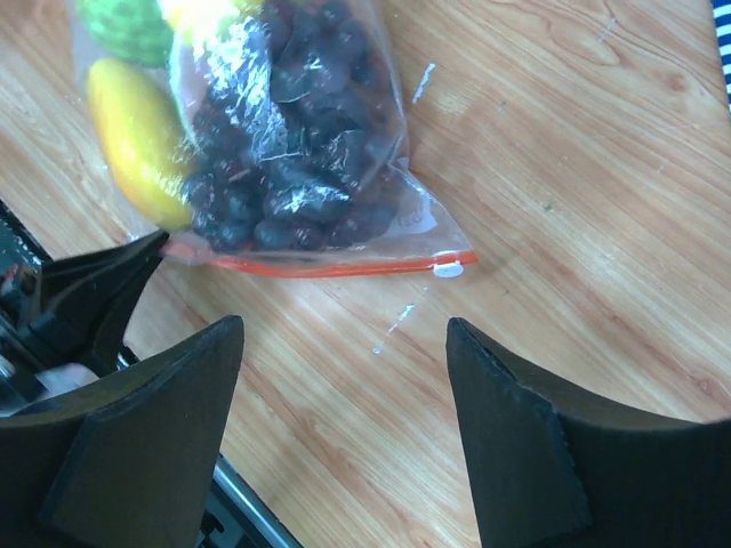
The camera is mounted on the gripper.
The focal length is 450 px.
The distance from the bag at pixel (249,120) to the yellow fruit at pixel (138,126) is 8.6 centimetres.
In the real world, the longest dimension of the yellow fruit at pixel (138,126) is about 11.2 centimetres.
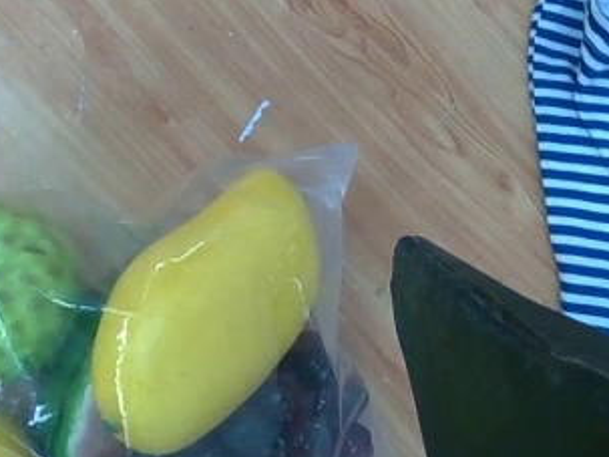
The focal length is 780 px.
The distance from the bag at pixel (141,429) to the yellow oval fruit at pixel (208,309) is 4.8 centimetres.
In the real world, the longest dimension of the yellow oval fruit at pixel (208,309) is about 10.8 centimetres.
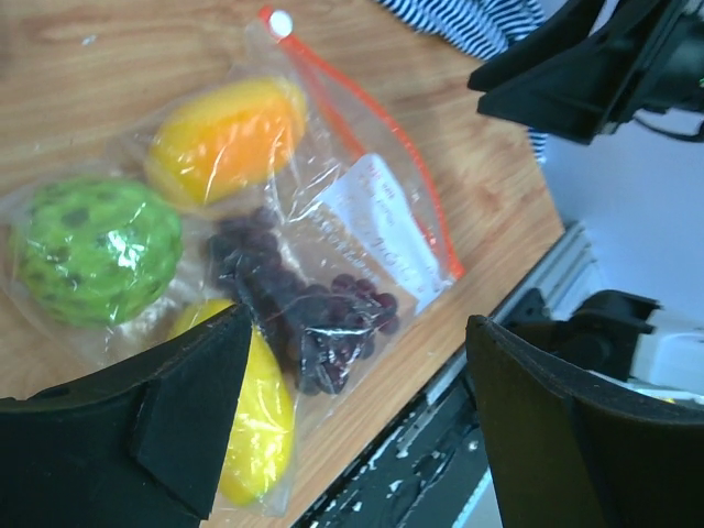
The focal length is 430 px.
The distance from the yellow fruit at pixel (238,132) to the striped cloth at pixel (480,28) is 42.1 centimetres.
